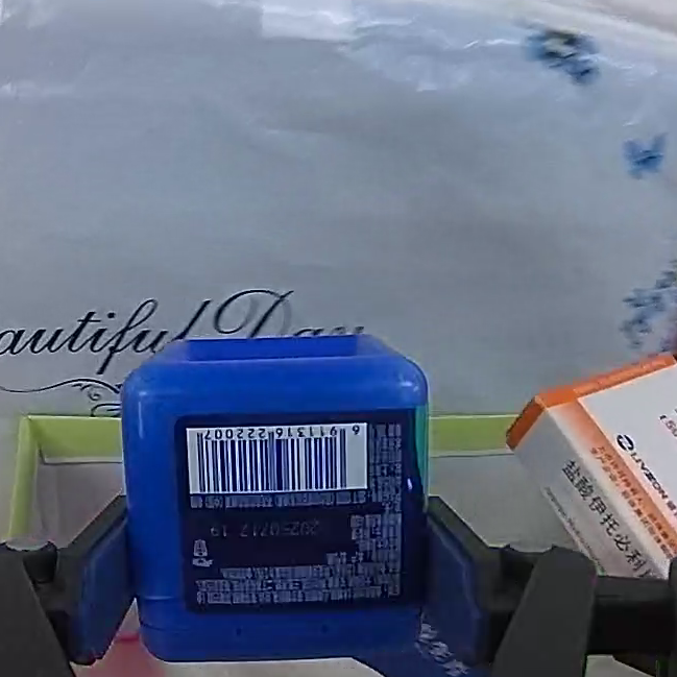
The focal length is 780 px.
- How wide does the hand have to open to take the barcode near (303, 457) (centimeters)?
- 1.1 cm
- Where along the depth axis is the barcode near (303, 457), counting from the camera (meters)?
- 0.121 m
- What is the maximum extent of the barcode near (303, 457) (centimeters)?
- 2.8 cm
